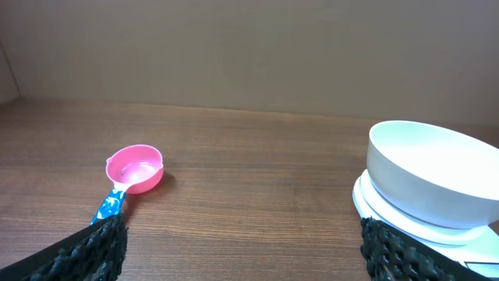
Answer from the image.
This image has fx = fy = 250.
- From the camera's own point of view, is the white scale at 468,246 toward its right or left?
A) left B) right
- B)
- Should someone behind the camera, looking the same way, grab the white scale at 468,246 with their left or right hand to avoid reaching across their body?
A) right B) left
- A)
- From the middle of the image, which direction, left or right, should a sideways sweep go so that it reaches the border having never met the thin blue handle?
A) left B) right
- B)
